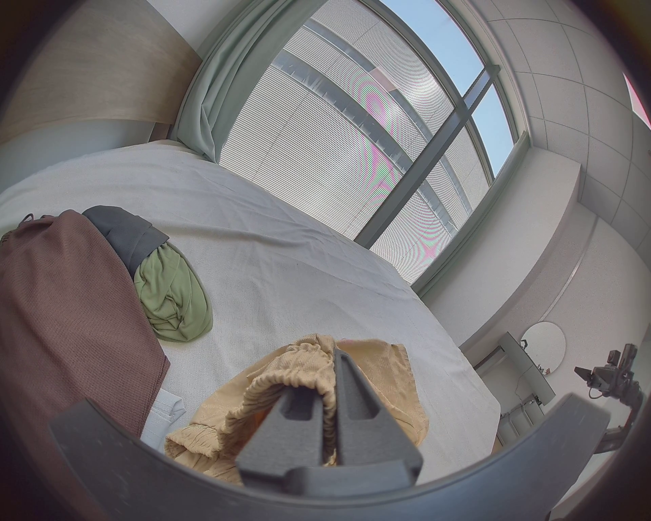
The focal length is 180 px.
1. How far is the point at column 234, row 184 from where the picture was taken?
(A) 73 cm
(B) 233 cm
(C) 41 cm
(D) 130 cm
A
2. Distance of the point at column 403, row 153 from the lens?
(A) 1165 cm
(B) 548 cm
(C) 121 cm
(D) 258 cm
C
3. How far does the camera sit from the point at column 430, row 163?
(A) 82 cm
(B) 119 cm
B
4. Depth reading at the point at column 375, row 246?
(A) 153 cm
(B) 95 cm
A
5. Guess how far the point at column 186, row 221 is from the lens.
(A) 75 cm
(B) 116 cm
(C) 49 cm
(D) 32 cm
D
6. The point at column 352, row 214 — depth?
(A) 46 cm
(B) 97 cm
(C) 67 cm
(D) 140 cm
D
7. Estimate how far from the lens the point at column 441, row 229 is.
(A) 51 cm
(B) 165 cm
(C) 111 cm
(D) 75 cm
B
